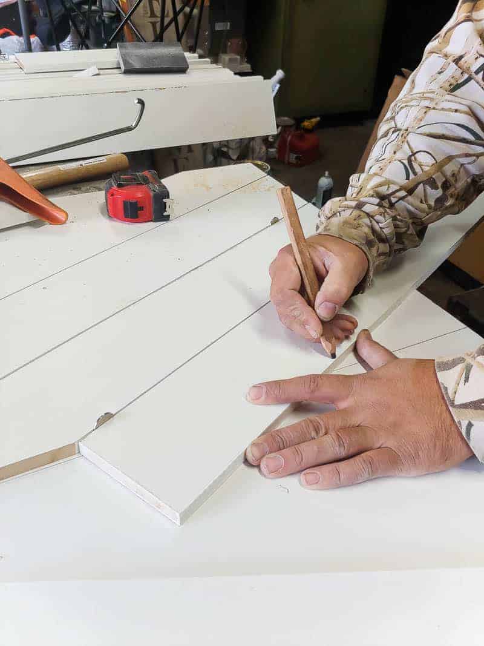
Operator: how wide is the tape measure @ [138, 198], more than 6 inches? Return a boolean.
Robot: False
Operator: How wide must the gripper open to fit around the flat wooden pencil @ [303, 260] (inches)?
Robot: 0.6 inches.
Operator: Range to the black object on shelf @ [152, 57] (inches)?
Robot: 44.6 inches.
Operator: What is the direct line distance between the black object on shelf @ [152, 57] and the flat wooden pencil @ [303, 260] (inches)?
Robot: 18.9 inches.
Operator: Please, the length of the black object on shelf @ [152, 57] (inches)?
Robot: 3.7 inches.
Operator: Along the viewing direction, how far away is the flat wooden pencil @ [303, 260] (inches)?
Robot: 31.9 inches.
